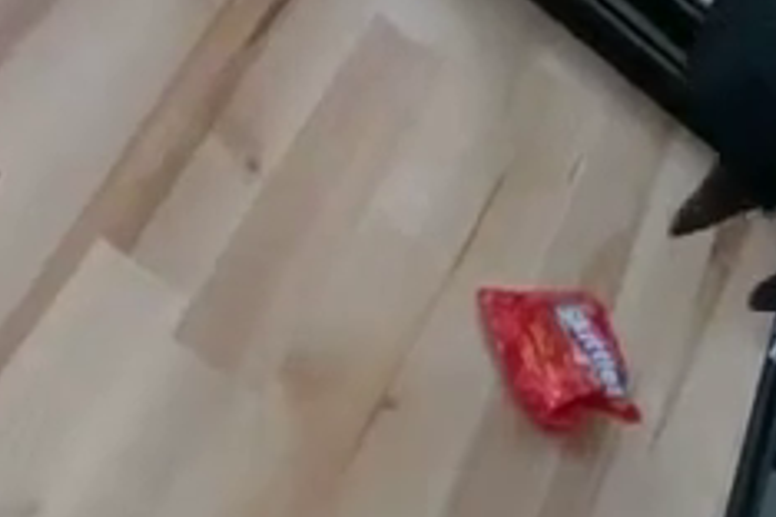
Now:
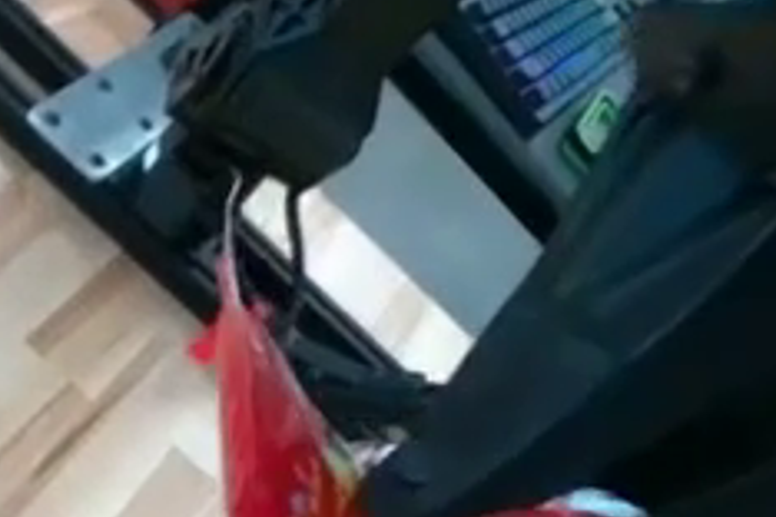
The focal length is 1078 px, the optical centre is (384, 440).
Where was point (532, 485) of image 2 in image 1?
moved
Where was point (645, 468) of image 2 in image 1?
moved
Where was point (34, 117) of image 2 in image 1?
out of view
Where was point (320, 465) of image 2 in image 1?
moved
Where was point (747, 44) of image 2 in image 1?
moved
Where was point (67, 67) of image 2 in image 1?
out of view
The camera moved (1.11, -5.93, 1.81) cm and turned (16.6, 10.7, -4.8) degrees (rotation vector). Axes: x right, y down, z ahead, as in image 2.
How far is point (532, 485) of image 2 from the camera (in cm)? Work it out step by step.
Same point in image 1: it moved, so can't triangulate
Depth ≈ 11.8 cm
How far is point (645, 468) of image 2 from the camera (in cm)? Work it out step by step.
Same point in image 1: it moved, so can't triangulate
Depth ≈ 12.8 cm
